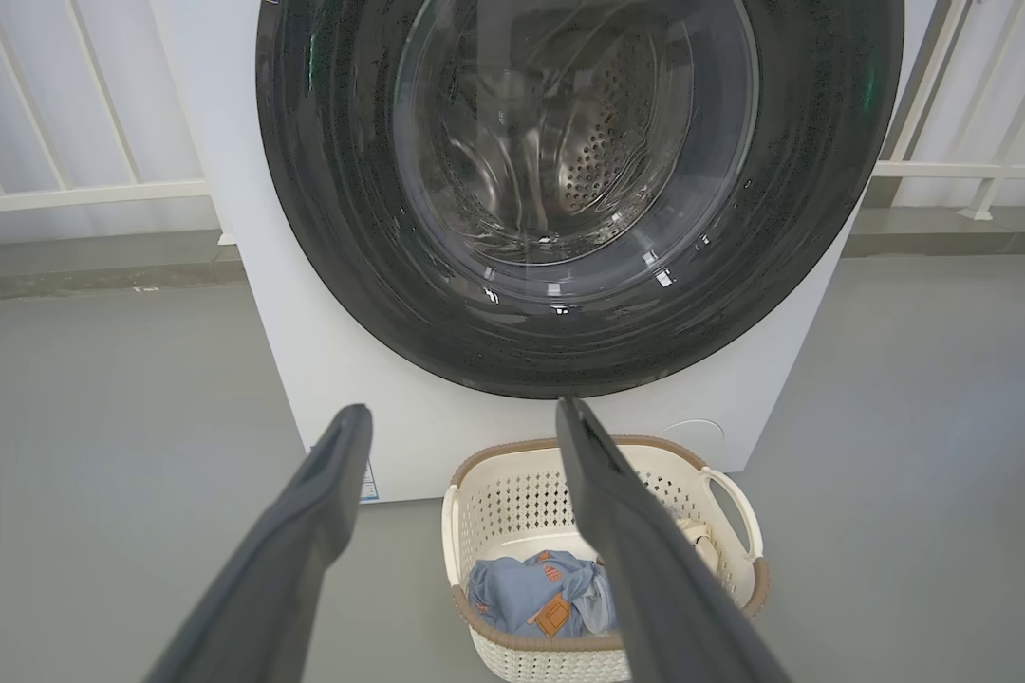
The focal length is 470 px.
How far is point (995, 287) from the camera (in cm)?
108.7
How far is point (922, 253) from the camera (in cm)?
124.8
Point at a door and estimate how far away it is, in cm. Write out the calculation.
Pixel: (326, 190)
Endpoints: (280, 199), (858, 199)
Size in the image = 858 - 280 = 578 px
Real size ≈ 46.3 cm
Depth = focal length * real size / size in the image = 470 * 46.3 / 578 = 37.6 cm
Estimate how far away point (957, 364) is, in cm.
84.4
